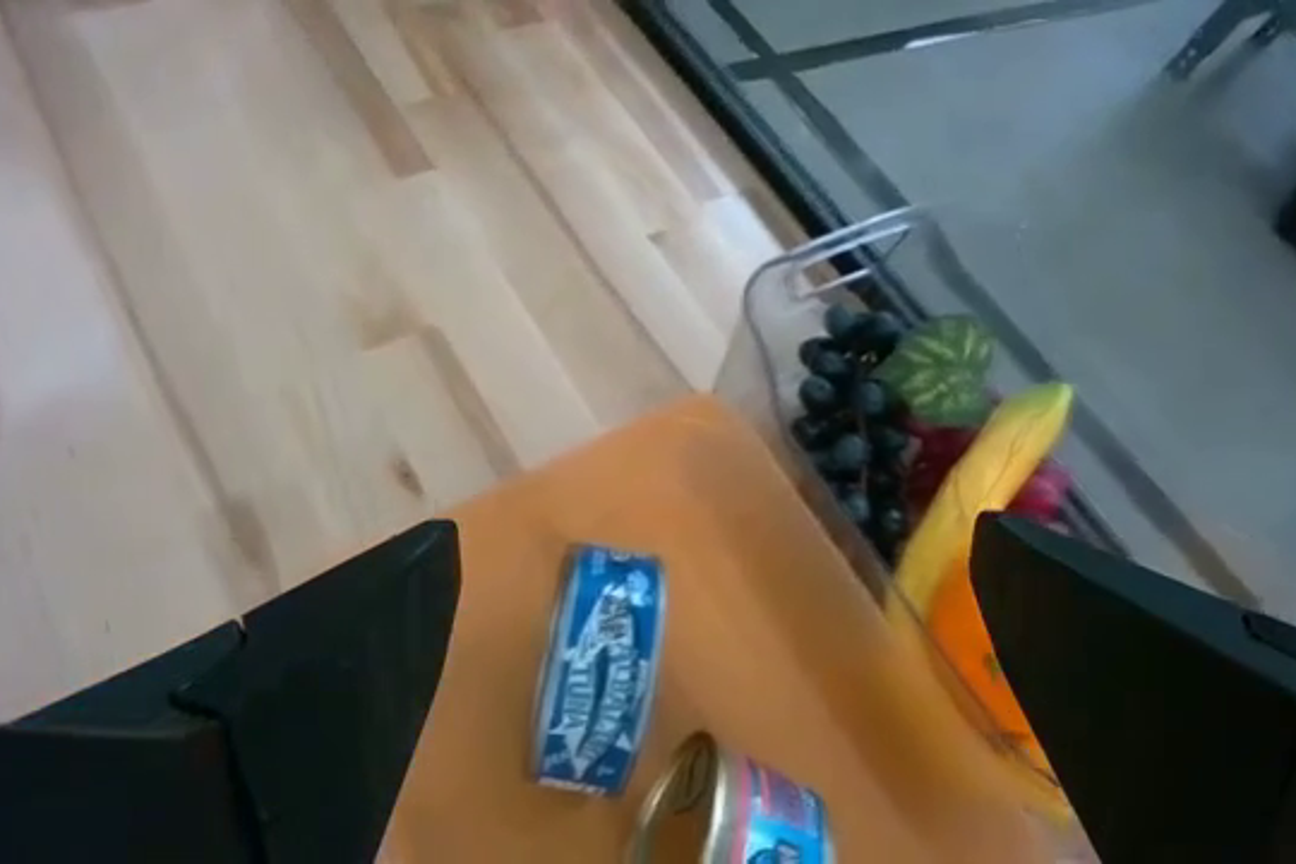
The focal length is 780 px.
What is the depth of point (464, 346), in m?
0.381
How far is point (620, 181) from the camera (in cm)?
46.3
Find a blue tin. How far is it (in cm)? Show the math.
Location: (608, 615)
Edge pixels: (578, 791), (620, 552)
Apparent span = sqrt((620 - 578)^2 + (791 - 552)^2) = 243 px
Physical span ≈ 7.7 cm
Distance = focal length * physical span / apparent span = 780 * 7.7 / 243 = 24.7 cm
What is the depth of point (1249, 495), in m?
1.722
